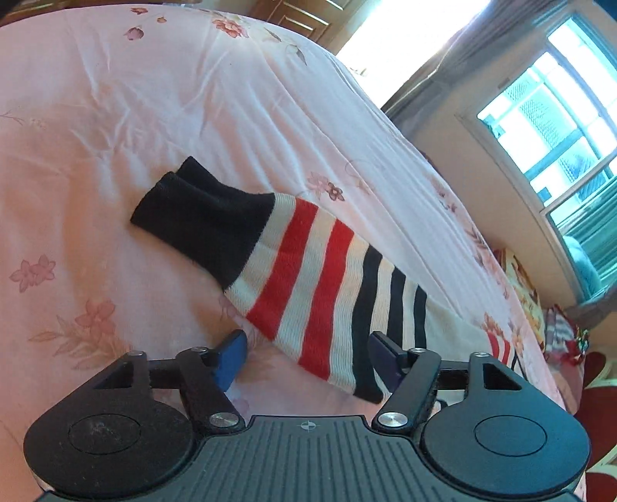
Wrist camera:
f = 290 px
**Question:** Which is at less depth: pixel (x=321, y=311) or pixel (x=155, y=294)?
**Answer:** Pixel (x=155, y=294)

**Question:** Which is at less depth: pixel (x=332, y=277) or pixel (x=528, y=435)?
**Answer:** Pixel (x=528, y=435)

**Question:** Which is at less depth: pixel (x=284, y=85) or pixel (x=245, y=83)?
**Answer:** Pixel (x=245, y=83)

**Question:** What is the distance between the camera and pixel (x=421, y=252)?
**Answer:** 29.7 cm

